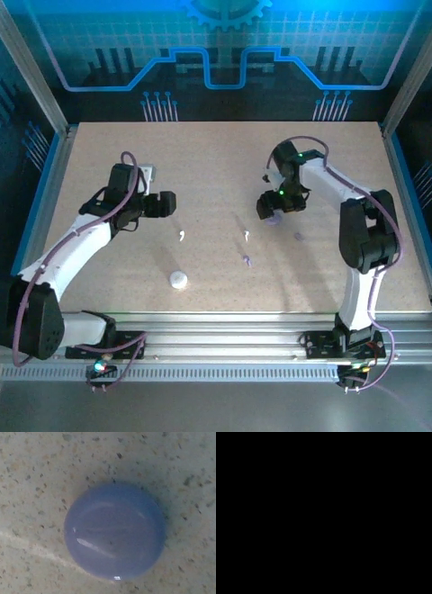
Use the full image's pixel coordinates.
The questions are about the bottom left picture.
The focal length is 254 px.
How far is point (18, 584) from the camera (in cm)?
16.1
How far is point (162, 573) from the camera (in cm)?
14.0
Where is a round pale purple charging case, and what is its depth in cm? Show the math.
Pixel: (115, 530)
Opposite edges: (63, 531), (165, 531)
Size in pixels = 165 - 63 = 102 px
Physical size: about 5.1 cm
Distance from the camera = focal length * physical size / size in pixels = 254 * 5.1 / 102 = 12.7 cm
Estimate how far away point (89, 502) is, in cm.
12.1
